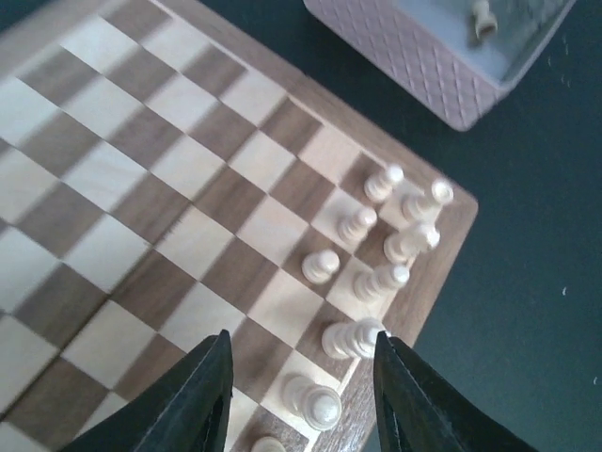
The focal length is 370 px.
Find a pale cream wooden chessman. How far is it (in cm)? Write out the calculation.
Location: (404, 245)
Opposite edges: (406, 230), (417, 254)
Size in the image = √((417 − 406)² + (254 − 230)²) = 26 px
True size ≈ 1.4 cm
Depth = focal length × true size ÷ size in the image = 370 × 1.4 ÷ 26 = 19.9 cm
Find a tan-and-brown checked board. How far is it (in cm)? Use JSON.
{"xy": [176, 165], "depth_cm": 20.3}
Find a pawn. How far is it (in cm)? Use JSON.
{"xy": [379, 185], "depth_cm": 21.5}
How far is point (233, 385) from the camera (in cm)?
17.6
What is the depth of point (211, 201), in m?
0.201
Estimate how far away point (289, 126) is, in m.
0.226
